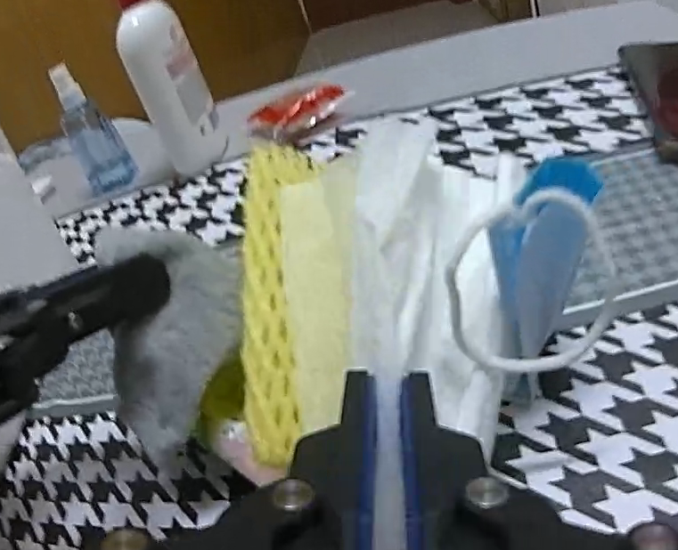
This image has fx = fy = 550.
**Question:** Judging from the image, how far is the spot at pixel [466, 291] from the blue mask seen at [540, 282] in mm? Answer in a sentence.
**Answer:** The direct distance between the spot at pixel [466, 291] and the blue mask seen at [540, 282] works out to 21 mm.

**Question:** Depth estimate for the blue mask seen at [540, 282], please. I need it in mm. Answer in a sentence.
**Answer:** The distance between the lens and the blue mask seen at [540, 282] is 142 mm.

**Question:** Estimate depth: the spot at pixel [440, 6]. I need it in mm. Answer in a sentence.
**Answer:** The distance from the camera to the spot at pixel [440, 6] is 3357 mm.

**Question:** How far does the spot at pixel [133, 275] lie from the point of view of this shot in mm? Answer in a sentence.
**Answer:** Looking through the camera, the spot at pixel [133, 275] is about 177 mm away.

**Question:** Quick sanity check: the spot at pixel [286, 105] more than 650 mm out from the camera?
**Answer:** No.

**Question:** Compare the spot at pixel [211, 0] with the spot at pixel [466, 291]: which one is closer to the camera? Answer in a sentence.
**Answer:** The nearer to the camera, of the spot at pixel [211, 0] and the spot at pixel [466, 291], is the spot at pixel [466, 291].

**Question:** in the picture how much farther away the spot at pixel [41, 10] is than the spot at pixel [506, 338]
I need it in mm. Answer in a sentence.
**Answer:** The additional distance from the camera to the spot at pixel [41, 10], beyond the spot at pixel [506, 338], is 1130 mm.

